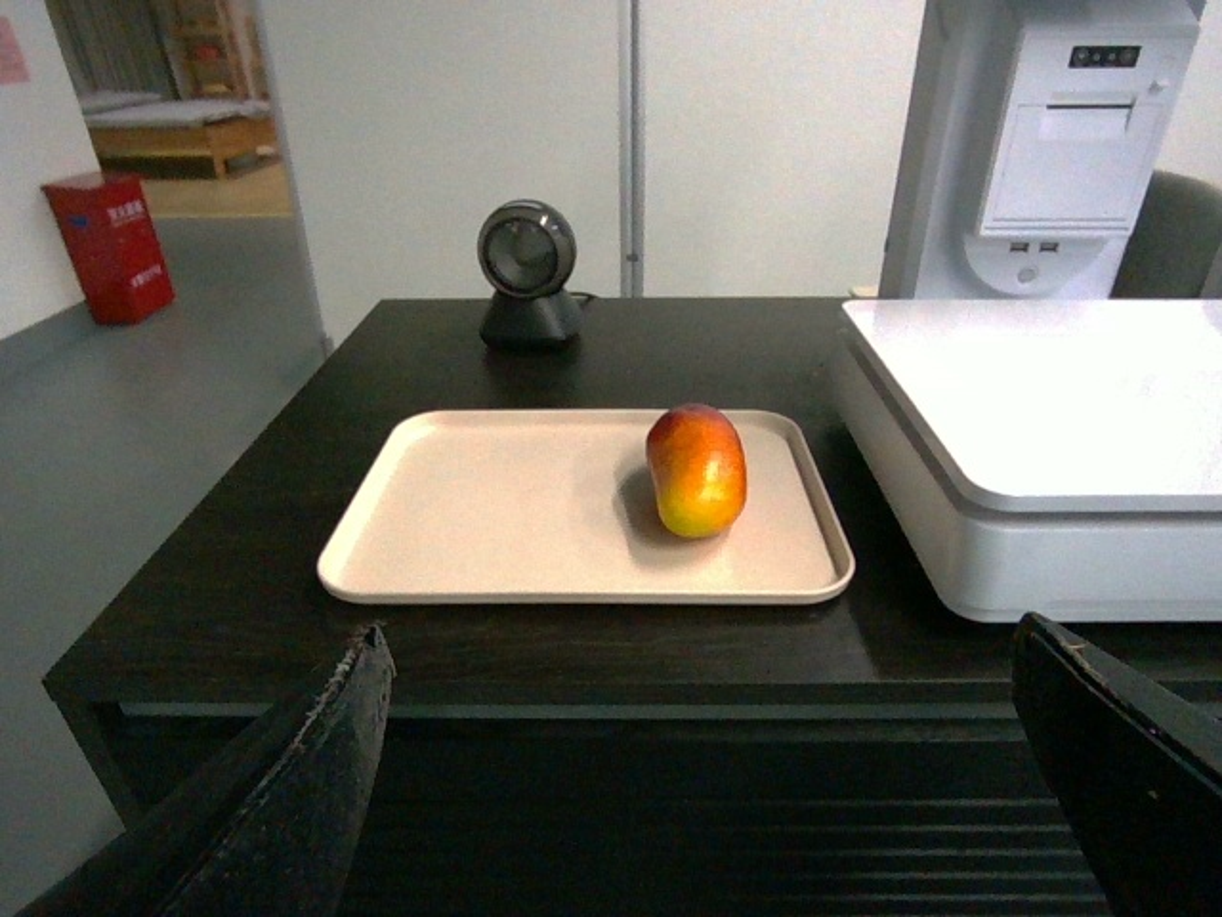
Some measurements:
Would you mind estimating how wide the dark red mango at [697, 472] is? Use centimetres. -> It measures about 5.7 cm.
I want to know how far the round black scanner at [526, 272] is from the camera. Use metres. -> 0.727 m, roughly.
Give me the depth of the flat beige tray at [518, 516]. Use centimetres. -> About 49.5 cm from the camera.
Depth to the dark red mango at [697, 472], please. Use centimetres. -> Approximately 44.9 cm.
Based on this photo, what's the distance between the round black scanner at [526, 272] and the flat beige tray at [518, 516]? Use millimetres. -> Estimated: 320 mm.
